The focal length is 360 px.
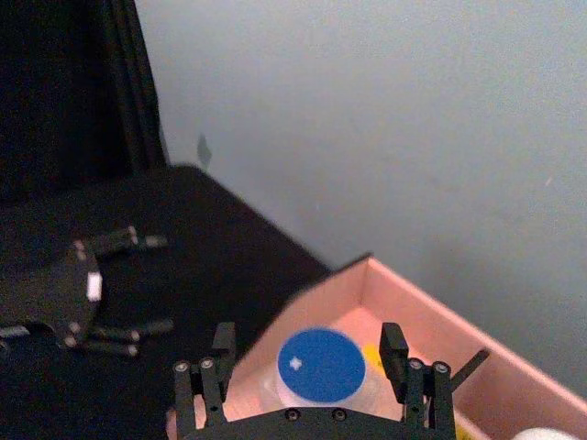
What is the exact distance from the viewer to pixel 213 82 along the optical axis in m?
0.597

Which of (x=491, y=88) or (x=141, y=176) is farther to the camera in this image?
(x=141, y=176)

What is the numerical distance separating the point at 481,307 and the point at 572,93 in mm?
194

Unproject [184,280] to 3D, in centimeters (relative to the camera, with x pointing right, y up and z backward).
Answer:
(-14.0, -7.9, -47.7)

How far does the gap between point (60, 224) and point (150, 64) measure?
0.412 meters

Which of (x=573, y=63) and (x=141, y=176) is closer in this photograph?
(x=573, y=63)

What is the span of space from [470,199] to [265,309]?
259 mm

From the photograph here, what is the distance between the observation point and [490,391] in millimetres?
239

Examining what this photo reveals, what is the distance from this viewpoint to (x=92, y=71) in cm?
74.1

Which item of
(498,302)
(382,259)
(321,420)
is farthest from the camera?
(382,259)

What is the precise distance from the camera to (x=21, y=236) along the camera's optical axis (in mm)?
555

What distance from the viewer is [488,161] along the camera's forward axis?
0.932 ft

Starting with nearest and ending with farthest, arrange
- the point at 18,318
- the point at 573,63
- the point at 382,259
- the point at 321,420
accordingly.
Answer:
the point at 321,420 → the point at 573,63 → the point at 18,318 → the point at 382,259

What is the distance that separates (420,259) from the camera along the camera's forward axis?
374 millimetres

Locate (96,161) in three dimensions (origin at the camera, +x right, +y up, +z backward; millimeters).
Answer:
(-446, 134, -824)

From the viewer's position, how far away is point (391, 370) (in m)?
0.144

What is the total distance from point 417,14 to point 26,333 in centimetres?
38.6

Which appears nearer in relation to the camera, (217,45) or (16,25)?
(217,45)

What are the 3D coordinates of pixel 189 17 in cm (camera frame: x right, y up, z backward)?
(-16.6, 33.1, -58.4)

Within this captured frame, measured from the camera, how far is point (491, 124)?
0.272 meters

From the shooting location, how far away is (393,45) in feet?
1.029

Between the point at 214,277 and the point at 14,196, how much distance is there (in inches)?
22.25

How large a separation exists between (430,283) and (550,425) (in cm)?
17.2
